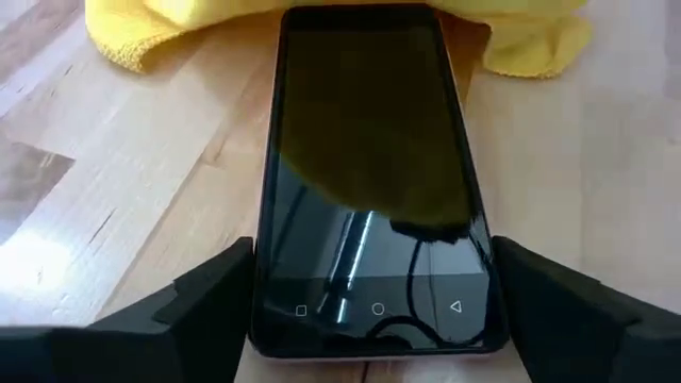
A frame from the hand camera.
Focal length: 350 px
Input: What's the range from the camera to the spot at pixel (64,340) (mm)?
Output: 40
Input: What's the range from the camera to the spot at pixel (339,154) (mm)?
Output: 106
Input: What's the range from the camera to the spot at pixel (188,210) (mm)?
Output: 118
